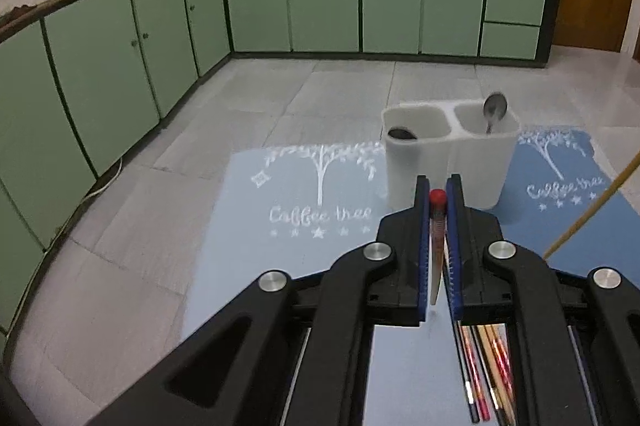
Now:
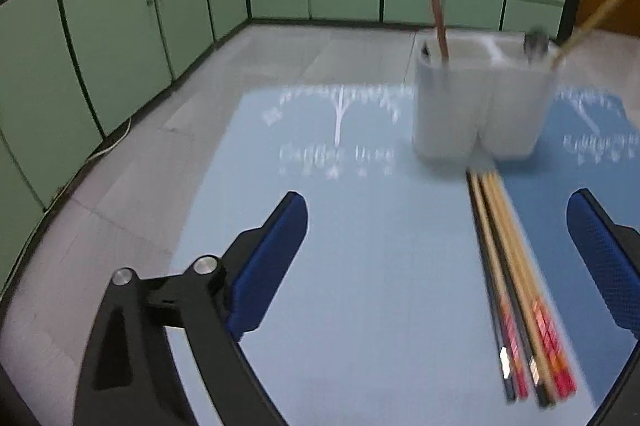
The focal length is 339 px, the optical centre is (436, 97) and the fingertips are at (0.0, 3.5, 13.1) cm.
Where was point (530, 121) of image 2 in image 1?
[492, 180]
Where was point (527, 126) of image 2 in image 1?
[489, 184]
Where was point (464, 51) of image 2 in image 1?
[427, 123]
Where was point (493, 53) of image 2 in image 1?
[453, 125]
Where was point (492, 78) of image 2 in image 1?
[453, 147]
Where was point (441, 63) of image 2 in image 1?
[404, 139]
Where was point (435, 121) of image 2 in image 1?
[404, 187]
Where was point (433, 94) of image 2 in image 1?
[399, 164]
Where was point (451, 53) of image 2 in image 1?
[413, 129]
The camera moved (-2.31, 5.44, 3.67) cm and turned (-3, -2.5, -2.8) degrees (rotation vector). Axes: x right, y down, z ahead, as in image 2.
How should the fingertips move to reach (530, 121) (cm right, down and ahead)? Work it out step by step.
Match in image 1: (492, 180)
Lens distortion: small
Corrected for the turn = (492, 180) rotated by (3, 2.5, 2.8) degrees = (503, 165)
Shift in y = 165 - 121 = 44 px
Pixels from centre = 165 - 97 = 68 px
Depth = (focal length × move down - pixels from centre × move ahead) / shift = (339 × 5.44 - 68 × 3.67) / 44 = (1844.16 - 249.56) / 44 = 1594.6 / 44 = 36.2 cm
Right of the camera ≈ 10.3 cm
Down from the camera ≈ 2.7 cm
Offset = (right, down, depth) - fingertips = (10.3, 2.7, 36.2) - (0.0, 3.5, 13.1) = (10.3, -0.8, 23.1) cm
Between the fingers? no
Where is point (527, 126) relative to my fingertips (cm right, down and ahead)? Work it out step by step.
Match in image 1: (489, 184)
Lens distortion: small
Corrected for the turn = (489, 184) rotated by (3, 2.5, 2.8) degrees = (500, 169)
Shift in y = 169 - 126 = 43 px
Pixels from centre = 169 - 97 = 72 px
Depth = (focal length × move down - pixels from centre × move ahead) / shift = (339 × 5.44 - 72 × 3.67) / 43 = (1844.16 - 264.24) / 43 = 1579.92 / 43 = 36.7 cm
Right of the camera ≈ 10.1 cm
Down from the camera ≈ 3.2 cm
Offset = (right, down, depth) - fingertips = (10.1, 3.2, 36.7) - (0.0, 3.5, 13.1) = (10.1, -0.3, 23.6) cm
Between the fingers? no
